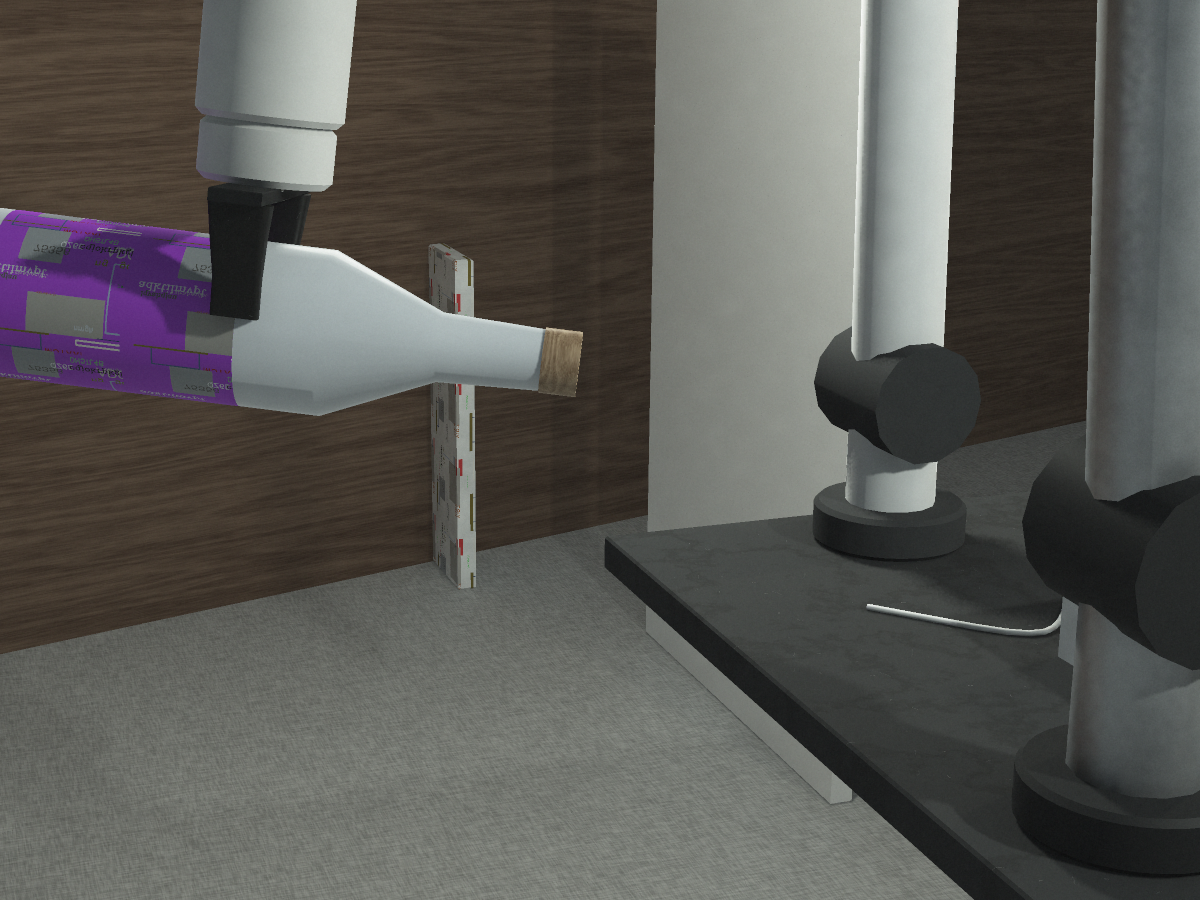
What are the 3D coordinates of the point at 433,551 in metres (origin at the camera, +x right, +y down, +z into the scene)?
(-0.380, 0.232, 4.295)

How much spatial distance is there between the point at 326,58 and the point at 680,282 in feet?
9.024

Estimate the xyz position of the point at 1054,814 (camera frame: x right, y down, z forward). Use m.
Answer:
(0.253, 0.203, 1.048)

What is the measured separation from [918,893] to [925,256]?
5.250 ft

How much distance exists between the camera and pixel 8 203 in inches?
139.49

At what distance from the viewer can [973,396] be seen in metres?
1.526

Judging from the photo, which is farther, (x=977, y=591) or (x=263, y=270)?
(x=977, y=591)

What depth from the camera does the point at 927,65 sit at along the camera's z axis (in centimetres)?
145.2

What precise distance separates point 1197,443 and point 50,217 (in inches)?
23.14

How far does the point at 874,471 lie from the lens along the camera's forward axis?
154.6 cm

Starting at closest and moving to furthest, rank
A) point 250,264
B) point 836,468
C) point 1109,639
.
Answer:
point 250,264 → point 1109,639 → point 836,468

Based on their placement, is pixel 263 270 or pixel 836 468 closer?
pixel 263 270

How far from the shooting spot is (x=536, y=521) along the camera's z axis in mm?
4457

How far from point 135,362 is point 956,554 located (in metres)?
0.893

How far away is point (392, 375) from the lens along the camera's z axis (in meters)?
0.840

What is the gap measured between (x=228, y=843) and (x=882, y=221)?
6.159 feet

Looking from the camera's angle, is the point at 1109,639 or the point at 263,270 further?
the point at 1109,639

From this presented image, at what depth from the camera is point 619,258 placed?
4.428m

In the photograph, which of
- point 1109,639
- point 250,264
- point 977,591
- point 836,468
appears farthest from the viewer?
point 836,468

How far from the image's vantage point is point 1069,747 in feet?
3.545

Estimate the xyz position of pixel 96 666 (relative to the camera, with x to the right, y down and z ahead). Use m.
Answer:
(-0.985, 0.423, 3.679)

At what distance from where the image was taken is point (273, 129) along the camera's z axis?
812mm

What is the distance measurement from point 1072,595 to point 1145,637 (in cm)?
7.5
